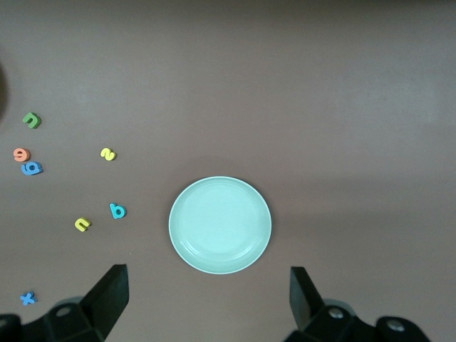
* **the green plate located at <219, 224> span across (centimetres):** 20
